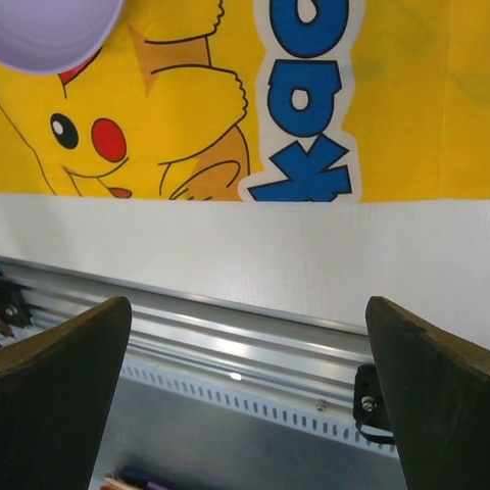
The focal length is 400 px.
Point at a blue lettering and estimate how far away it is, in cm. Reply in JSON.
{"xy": [303, 40], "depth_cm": 22.3}
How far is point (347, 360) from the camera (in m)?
0.345
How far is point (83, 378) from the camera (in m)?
0.107
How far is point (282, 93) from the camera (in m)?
0.243
